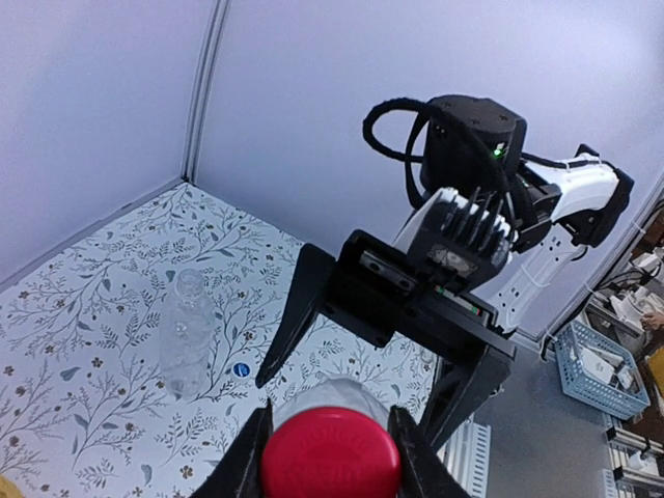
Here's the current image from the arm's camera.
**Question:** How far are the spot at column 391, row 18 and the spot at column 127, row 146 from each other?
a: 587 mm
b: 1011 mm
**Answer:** a

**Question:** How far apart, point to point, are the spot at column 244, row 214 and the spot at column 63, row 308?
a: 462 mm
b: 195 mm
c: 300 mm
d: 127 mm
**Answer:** a

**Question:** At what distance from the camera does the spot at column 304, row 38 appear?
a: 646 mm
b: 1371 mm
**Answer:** a

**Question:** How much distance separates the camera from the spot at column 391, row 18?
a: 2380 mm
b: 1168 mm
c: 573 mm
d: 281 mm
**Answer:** c

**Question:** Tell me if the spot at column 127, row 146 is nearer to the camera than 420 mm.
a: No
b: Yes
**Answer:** a

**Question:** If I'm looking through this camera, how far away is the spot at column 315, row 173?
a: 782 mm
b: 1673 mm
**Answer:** a

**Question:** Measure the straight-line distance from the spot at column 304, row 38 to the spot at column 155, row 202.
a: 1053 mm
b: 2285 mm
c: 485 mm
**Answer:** c

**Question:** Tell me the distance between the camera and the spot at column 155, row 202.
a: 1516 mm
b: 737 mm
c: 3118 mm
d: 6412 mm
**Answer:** b

